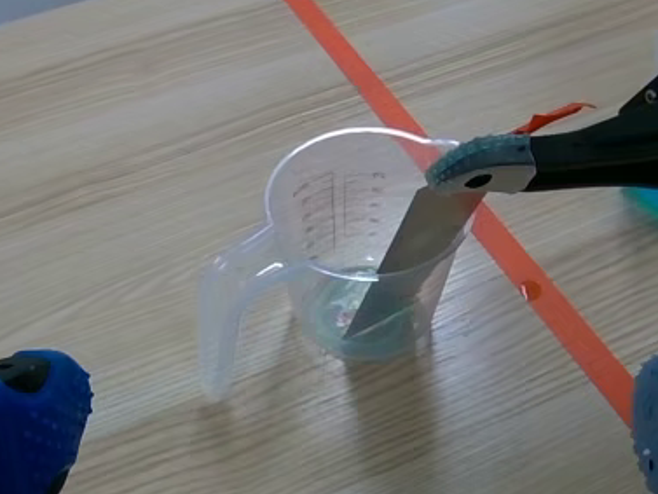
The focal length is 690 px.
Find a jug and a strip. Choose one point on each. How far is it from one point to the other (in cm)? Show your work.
Jug: at (339, 192), depth ≈ 35.2 cm
Strip: at (613, 381), depth ≈ 34.7 cm
Gap across the image ≈ 16.9 cm
Depth gap = 35.2 - 34.7 = 0.5 cm
Distance = √(gap across the image² + depth gap²) = √(16.9² + 0.5²) = 16.9 cm
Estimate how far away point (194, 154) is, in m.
0.457
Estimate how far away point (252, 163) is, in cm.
45.0
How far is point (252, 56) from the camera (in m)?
0.513
